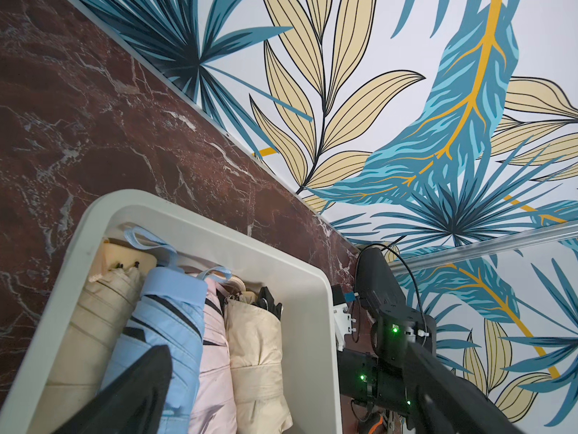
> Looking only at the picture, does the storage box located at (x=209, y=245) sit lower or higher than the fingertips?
higher
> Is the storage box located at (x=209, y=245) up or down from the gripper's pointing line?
down
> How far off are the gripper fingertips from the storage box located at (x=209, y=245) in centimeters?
17.2
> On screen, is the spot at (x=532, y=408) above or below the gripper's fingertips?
below
